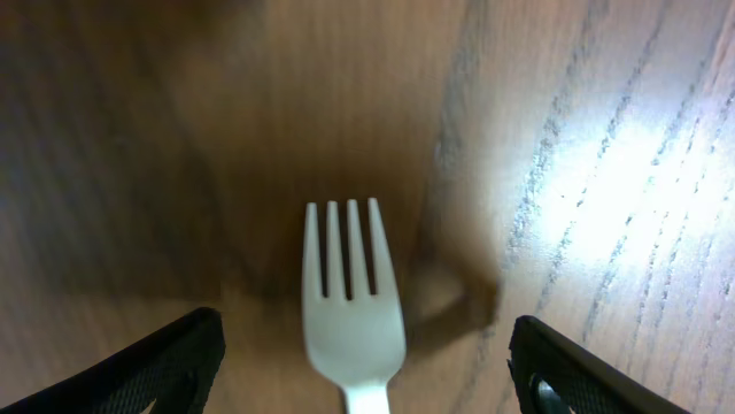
Less than 200 millimeters from the camera: is that where the spot at pixel (422, 254) is?
A) No
B) Yes
B
Find out if the spot at pixel (670, 380) is farther than 210 millimeters from the camera
A) Yes
B) No
B
Tell me the distance from the viewpoint to the spot at pixel (315, 181).
A) 175 millimeters
B) 93 millimeters
B
Given 83 millimeters, is the spot at pixel (404, 368) nearer the camera than that?
A) No
B) Yes
A
Estimate how far the spot at pixel (422, 254) lies from the spot at pixel (404, 368) in the physical scene.
A) 39 millimeters
B) 23 millimeters
A
please estimate depth for the spot at pixel (211, 177)
A) 66 millimeters
B) 95 millimeters
B
Where along the depth axis is the spot at pixel (503, 239), counting from the camera?
A) 95 millimeters
B) 58 millimeters
A
